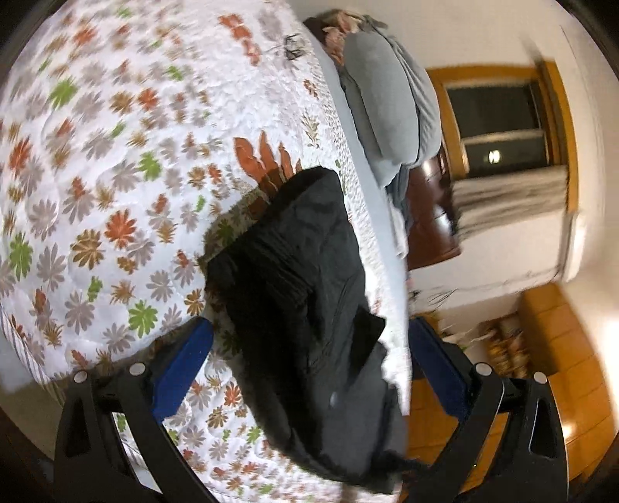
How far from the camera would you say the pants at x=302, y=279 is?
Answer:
Around 11.3 centimeters.
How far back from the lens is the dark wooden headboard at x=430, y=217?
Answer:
Around 190.1 centimeters.
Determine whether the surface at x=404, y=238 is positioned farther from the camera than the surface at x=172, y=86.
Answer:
Yes.
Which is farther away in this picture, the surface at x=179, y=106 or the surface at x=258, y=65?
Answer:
The surface at x=258, y=65.
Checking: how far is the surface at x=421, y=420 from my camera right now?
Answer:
Around 149.3 centimeters.
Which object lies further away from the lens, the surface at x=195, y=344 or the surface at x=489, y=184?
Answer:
The surface at x=489, y=184.
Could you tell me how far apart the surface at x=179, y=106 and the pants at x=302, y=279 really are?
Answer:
Around 11.6 centimeters.
